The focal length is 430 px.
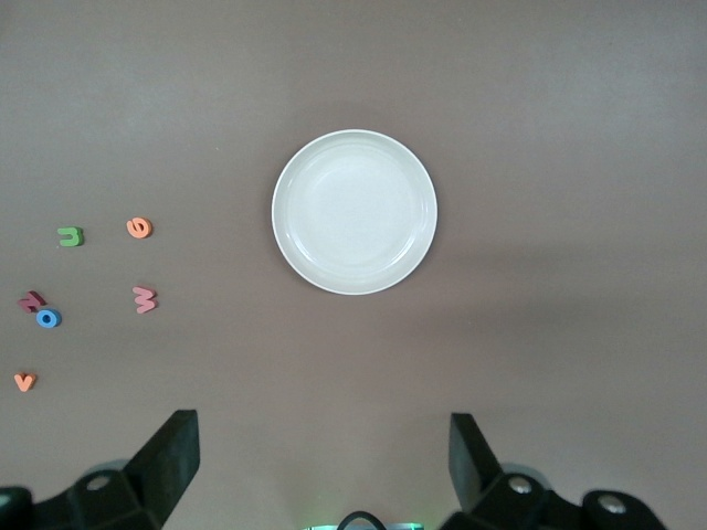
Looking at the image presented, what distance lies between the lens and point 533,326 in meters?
0.58

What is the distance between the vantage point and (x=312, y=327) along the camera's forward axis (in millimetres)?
573

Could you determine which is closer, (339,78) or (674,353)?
(339,78)

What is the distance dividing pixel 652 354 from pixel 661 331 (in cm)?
3.5

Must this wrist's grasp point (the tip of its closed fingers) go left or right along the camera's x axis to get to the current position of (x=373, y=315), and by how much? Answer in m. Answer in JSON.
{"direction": "right", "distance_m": 0.034}

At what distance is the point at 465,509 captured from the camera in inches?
5.06

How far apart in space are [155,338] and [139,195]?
0.620 ft

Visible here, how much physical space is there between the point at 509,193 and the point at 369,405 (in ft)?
1.13

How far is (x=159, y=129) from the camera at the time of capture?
50.6 centimetres

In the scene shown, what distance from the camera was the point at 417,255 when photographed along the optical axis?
1.741 ft

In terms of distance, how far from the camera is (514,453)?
62.9 centimetres

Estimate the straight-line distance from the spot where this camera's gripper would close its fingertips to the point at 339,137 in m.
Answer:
0.39

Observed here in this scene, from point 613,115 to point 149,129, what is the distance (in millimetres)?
561

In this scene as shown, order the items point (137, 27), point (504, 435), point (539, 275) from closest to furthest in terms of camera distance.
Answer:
point (137, 27), point (539, 275), point (504, 435)

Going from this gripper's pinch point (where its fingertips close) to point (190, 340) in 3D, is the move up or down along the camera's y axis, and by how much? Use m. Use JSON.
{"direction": "down", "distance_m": 0.040}

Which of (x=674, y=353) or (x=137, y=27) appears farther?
(x=674, y=353)

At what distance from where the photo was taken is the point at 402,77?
50.0 centimetres

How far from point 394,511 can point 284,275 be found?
15.97 inches

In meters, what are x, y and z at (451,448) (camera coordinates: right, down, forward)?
(0.032, 0.062, 0.146)

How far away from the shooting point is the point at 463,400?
60.6 centimetres

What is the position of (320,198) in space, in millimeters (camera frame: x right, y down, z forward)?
(-43, -84, 526)

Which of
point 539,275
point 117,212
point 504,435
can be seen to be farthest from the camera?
point 504,435

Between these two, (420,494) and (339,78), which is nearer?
(339,78)

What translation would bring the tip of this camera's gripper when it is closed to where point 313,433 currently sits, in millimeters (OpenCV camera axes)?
(-51, 180, 448)

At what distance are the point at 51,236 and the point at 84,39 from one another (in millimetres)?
239

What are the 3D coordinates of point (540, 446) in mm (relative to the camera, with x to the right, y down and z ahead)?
(273, 266, 627)

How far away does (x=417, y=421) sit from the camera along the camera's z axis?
61.2 cm
